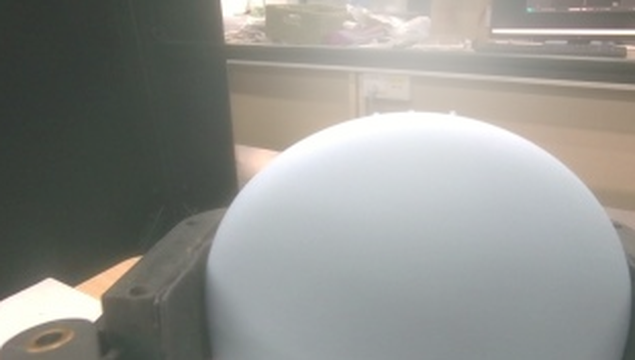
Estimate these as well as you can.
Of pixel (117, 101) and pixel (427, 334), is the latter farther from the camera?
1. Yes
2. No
2

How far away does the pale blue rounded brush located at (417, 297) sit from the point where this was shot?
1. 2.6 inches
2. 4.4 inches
1

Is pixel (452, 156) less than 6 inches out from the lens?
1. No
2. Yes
2

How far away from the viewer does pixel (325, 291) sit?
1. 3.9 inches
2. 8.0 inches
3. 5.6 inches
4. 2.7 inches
4

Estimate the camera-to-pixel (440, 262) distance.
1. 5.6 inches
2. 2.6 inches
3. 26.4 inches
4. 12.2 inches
2

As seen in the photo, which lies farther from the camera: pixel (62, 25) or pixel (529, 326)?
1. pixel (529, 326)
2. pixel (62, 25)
2

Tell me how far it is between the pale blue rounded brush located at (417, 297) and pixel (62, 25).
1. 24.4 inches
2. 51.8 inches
2

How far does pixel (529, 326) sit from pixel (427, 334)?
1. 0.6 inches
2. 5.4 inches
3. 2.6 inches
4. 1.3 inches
1

